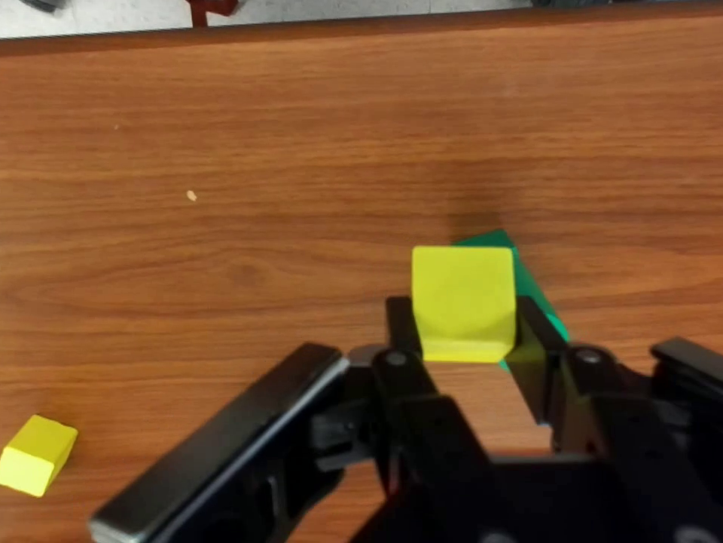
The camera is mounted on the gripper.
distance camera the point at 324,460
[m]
0.119
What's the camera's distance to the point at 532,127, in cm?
28.5
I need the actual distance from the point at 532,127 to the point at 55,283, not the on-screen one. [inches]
10.9
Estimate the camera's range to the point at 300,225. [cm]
30.7
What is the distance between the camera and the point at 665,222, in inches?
11.9
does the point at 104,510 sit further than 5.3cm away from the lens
Yep
